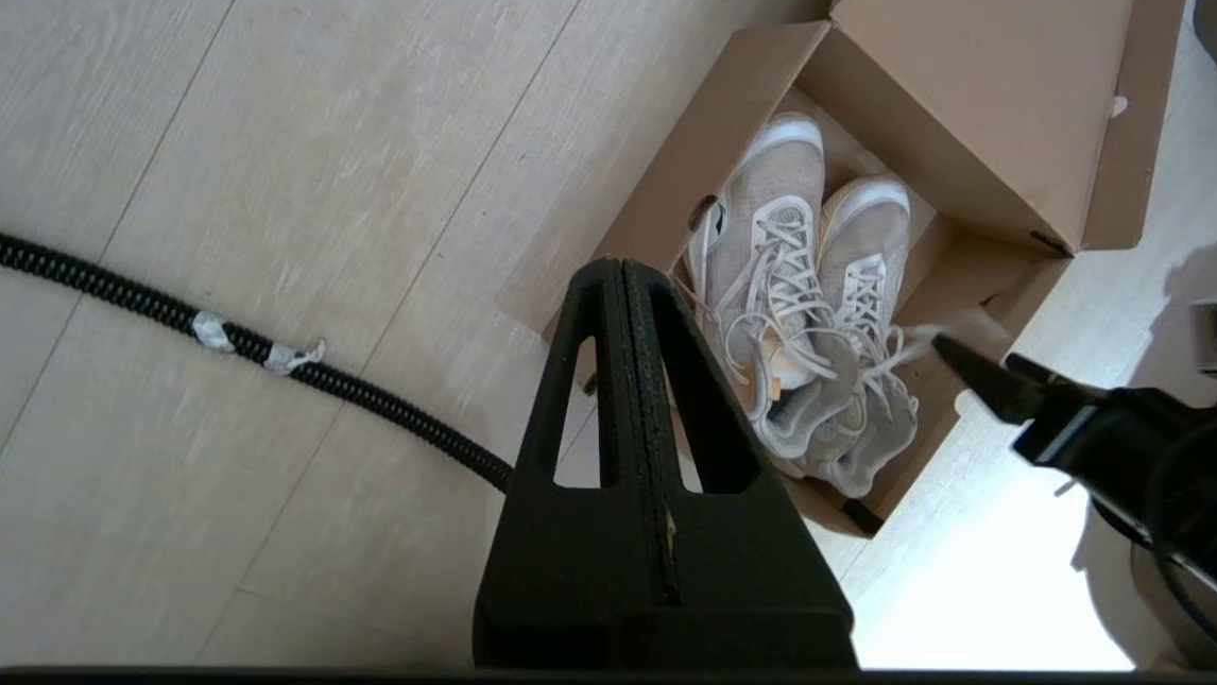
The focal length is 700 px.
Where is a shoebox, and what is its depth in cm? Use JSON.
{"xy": [981, 70], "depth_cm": 52.5}
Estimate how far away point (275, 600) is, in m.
0.612
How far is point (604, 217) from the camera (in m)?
0.591
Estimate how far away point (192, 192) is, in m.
0.504
